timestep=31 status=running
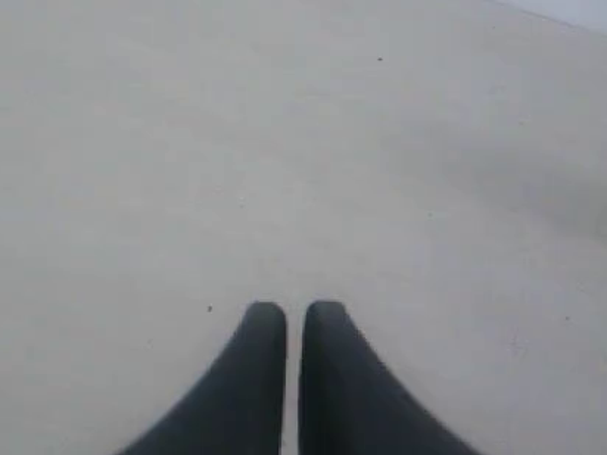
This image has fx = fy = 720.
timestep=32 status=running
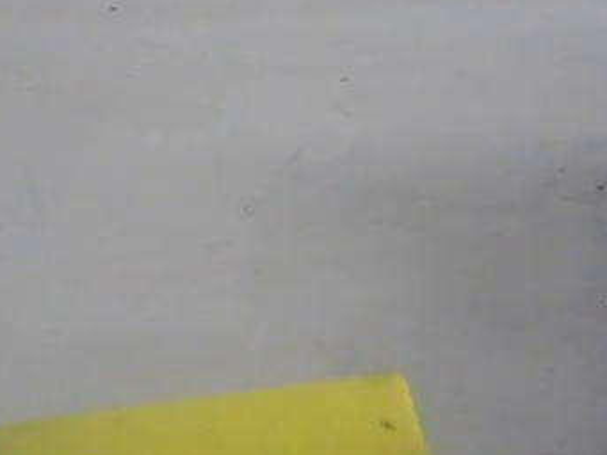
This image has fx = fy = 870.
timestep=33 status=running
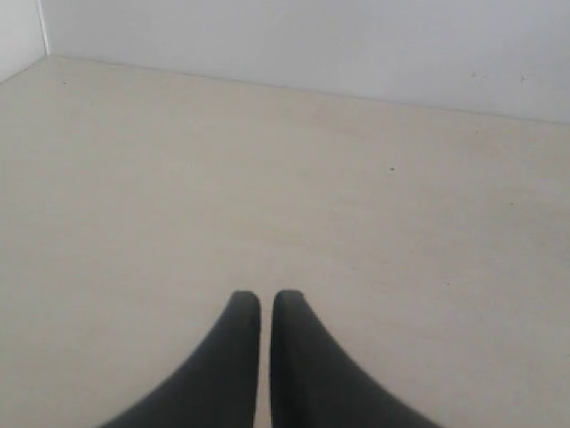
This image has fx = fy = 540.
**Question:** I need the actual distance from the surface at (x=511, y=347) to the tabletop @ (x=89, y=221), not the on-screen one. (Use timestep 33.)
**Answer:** Estimated: 32.4 centimetres.

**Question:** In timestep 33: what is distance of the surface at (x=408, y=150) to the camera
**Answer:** 57.1 centimetres.

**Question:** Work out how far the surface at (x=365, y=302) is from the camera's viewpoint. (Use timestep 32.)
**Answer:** Approximately 21.8 centimetres.

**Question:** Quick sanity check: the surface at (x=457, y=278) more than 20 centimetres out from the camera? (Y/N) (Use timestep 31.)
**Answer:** Y

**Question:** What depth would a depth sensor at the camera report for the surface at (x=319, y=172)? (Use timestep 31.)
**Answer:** The surface at (x=319, y=172) sits about 40.8 centimetres away.

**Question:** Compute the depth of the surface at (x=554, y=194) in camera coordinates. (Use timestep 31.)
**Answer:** The depth is 44.7 centimetres.

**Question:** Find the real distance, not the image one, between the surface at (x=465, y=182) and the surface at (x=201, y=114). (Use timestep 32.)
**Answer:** ~8.1 centimetres

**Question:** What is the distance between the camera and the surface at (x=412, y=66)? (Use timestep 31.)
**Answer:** Approximately 52.4 centimetres.

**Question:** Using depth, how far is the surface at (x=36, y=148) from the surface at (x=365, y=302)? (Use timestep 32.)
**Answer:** Around 10.8 centimetres.

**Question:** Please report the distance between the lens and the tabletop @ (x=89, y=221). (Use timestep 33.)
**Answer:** That's 43.4 centimetres.

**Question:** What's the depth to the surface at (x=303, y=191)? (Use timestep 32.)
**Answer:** About 24.4 centimetres from the camera.

